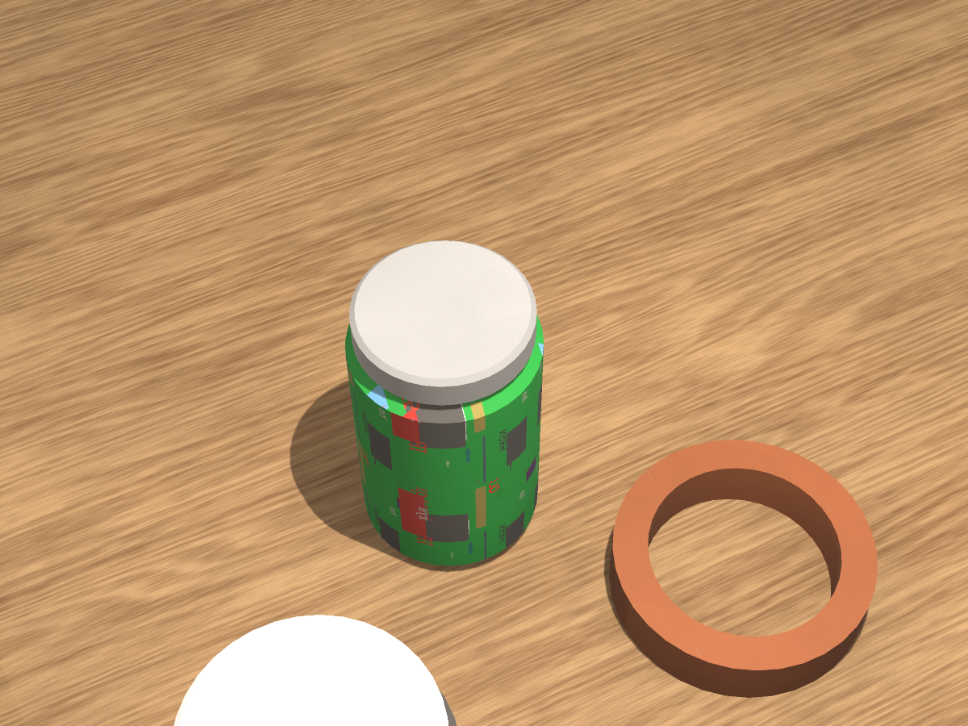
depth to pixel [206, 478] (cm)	65.3
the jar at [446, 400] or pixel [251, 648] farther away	jar at [446, 400]
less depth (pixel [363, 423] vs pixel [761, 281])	pixel [363, 423]
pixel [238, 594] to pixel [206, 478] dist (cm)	5.9
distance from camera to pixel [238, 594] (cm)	61.9
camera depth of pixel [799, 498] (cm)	62.4
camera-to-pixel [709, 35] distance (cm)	81.9
